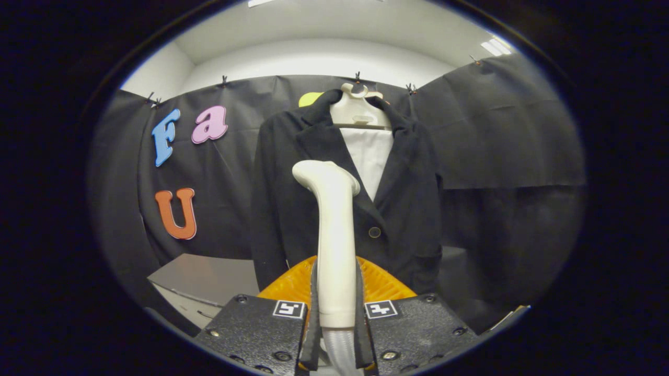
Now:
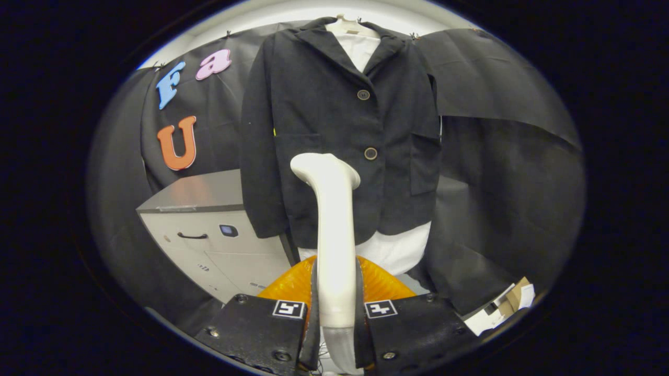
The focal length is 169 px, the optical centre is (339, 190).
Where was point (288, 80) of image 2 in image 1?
[296, 218]
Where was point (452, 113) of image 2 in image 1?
[452, 186]
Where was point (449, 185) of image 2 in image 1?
[448, 253]
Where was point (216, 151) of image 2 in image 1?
[217, 231]
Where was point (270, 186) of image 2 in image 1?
hidden
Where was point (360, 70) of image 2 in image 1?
[371, 195]
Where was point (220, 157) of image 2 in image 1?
[222, 238]
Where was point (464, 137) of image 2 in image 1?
[462, 206]
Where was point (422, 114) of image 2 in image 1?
[428, 231]
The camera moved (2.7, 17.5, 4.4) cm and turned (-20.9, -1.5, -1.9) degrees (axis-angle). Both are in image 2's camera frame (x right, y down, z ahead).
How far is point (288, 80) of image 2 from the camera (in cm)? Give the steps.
Match in image 1: (296, 218)
Lens distortion: too large to triangulate
Depth by eye ≈ 22.4 cm
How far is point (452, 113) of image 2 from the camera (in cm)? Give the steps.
Match in image 1: (452, 186)
Lens distortion: too large to triangulate
Depth by eye ≈ 59.6 cm
